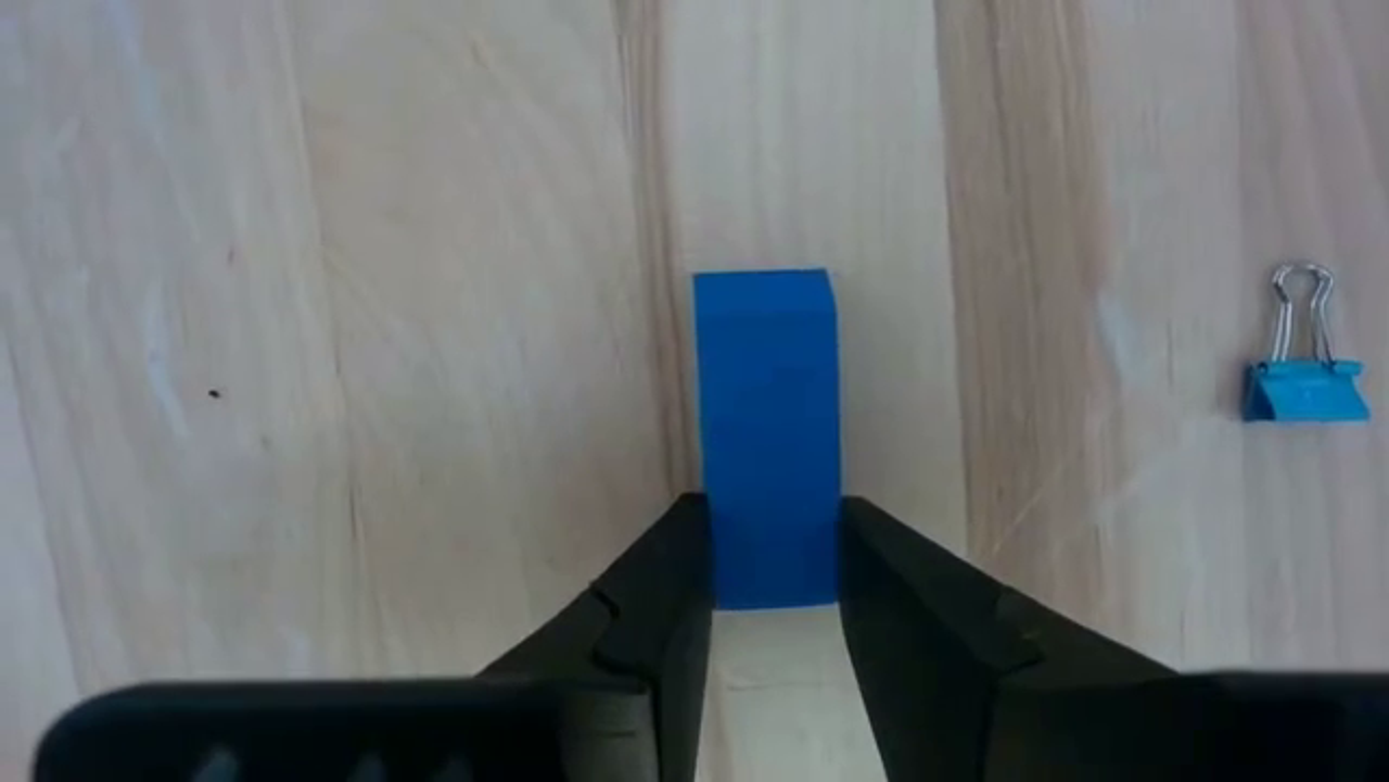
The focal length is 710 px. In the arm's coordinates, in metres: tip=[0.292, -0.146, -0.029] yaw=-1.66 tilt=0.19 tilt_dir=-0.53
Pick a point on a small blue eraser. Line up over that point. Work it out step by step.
Small blue eraser: pixel (765, 413)
Spot straight below the gripper: (764, 520)
Gap right in the image: about -0.003 m
Gap up in the image: about 0.021 m
Image right, in the arm's axes = (cos(yaw), sin(yaw)) = (cos(-1.66), sin(-1.66)) = (-0.089, -0.996)
Image up, in the arm's axes = (-sin(yaw), cos(yaw)) = (0.996, -0.089)
Move = gap right * image right + gap up * image up = -0.003 * (-0.089, -0.996) + 0.021 * (0.996, -0.089) = (0.021, 0.001) m
Goal = tip + move = (0.292, -0.146) + (0.021, 0.001) = (0.313, -0.145) m
Distance to move = sqrt(0.021^2 + 0.001^2) = 0.021 m
Lined up before moving (within 0.02 m)? 0.021 >= 0.02, so no
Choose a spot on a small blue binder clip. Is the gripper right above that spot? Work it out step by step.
Small blue binder clip: pixel (1307, 374)
Spot straight below the gripper: (764, 520)
Gap right in the image: about 0.069 m
Gap up in the image: about 0.025 m
Image right, in the arm's axes = (cos(yaw), sin(yaw)) = (cos(-1.66), sin(-1.66)) = (-0.089, -0.996)
Image up, in the arm's axes = (-sin(yaw), cos(yaw)) = (0.996, -0.089)
Move = gap right * image right + gap up * image up = 0.069 * (-0.089, -0.996) + 0.025 * (0.996, -0.089) = (0.019, -0.071) m
Goal = tip + move = (0.292, -0.146) + (0.019, -0.071) = (0.311, -0.217) m
Distance to move = sqrt(0.019^2 + (-0.071)^2) = 0.073 m
Lined up (within 0.02 m)? 0.073 >= 0.02, so no
